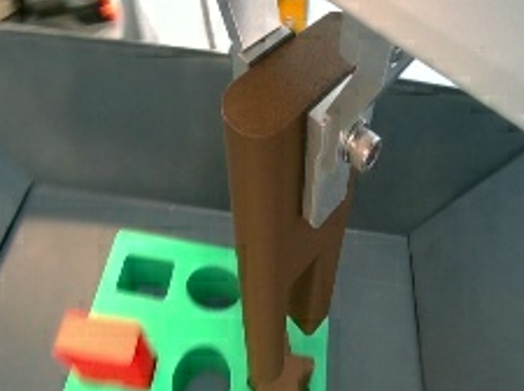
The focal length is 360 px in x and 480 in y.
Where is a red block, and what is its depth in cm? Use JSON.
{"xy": [98, 347], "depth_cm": 28.1}
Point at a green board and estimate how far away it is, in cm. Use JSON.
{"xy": [182, 296], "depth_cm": 36.0}
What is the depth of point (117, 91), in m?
0.39
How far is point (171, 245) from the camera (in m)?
0.38
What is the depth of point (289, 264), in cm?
17.0
